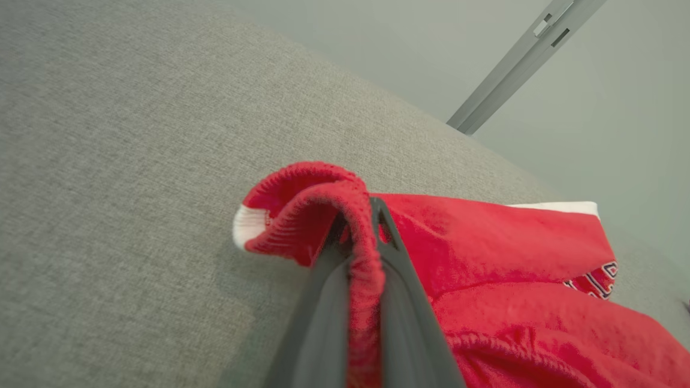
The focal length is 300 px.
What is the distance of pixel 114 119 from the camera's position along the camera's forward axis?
146 millimetres

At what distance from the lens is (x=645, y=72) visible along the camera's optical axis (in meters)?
0.503

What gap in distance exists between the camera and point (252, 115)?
7.43 inches

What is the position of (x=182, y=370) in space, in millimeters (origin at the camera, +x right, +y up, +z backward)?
(-57, -62, -102)

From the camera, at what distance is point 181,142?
15.5 centimetres

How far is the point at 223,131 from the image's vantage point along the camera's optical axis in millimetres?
170

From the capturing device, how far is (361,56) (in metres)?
0.578

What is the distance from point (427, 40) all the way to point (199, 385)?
0.599m

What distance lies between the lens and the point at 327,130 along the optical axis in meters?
0.213

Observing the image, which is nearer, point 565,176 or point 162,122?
point 162,122

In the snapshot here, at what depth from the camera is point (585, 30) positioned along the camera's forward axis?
483 millimetres

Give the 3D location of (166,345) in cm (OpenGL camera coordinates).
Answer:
(-6.4, -5.4, -10.4)

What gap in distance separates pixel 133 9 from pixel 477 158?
32.8 centimetres

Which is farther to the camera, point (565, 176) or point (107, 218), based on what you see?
point (565, 176)

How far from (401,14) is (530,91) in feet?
1.000

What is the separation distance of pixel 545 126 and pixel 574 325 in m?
0.624

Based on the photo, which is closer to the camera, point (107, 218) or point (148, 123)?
point (107, 218)

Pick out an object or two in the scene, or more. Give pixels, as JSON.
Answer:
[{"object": "waistband", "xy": [303, 188]}]
